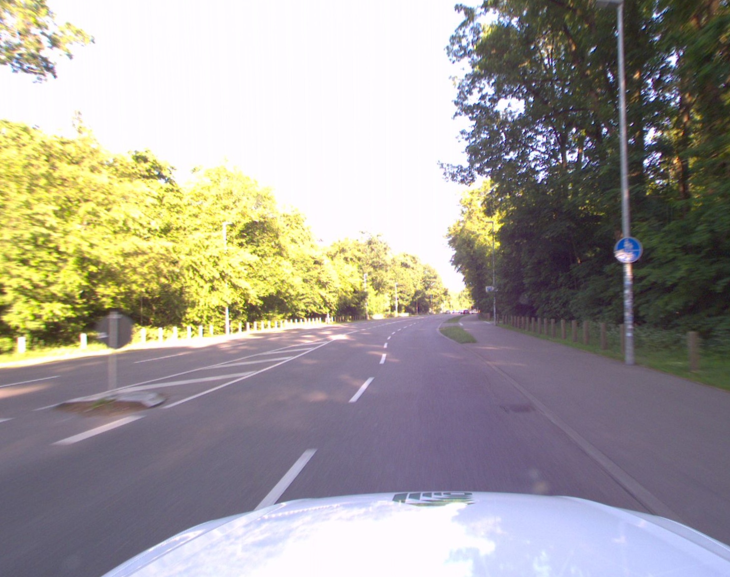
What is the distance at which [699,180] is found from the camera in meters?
12.6

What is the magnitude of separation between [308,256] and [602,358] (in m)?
51.5

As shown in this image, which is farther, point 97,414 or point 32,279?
point 32,279

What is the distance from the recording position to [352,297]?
75.3 m

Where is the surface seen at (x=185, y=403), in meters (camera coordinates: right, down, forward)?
(-2.97, 1.93, 8.69)

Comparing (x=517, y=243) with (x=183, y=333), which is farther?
(x=183, y=333)

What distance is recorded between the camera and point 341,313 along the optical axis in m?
77.6

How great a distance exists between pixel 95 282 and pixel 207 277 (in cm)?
907

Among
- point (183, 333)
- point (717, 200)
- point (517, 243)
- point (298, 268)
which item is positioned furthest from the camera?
point (298, 268)

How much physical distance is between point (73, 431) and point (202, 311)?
30.0m

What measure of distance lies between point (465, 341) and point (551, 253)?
31.1 feet

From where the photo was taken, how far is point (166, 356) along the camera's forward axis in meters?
17.8

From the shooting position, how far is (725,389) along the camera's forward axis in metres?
7.20

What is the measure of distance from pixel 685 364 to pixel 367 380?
6.68 meters

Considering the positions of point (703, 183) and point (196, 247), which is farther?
point (196, 247)

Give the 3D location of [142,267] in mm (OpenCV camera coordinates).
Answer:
(-12939, -1146, 31059)

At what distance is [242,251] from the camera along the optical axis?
4192cm

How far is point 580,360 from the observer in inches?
473

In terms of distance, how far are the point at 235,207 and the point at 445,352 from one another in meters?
30.8

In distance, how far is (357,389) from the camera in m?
9.48

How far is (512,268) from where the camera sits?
3484 cm

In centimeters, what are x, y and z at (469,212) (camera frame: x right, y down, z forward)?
(1415, -986, 6327)

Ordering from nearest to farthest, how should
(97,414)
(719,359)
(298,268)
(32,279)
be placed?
(97,414), (719,359), (32,279), (298,268)
